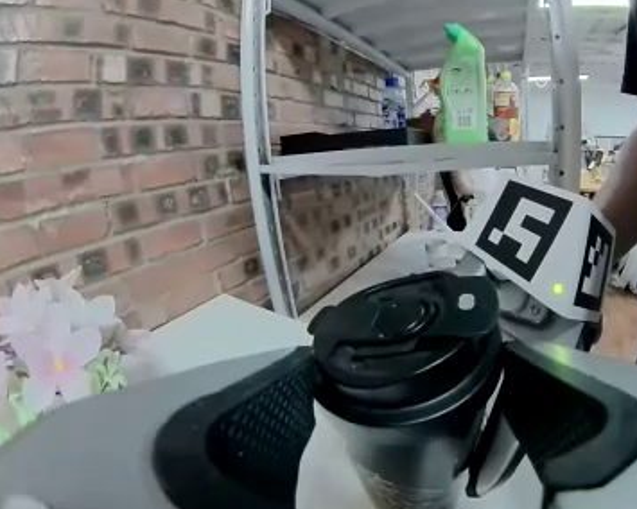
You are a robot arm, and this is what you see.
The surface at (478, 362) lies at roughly 85 mm from the camera.
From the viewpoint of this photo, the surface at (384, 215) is 1176 mm away.
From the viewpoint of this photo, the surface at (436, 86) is 508 mm away.
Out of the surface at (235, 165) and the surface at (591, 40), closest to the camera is the surface at (235, 165).
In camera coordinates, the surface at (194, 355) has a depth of 426 mm.
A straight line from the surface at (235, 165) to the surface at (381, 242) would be 751 mm long.
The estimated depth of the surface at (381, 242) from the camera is 1177 mm.
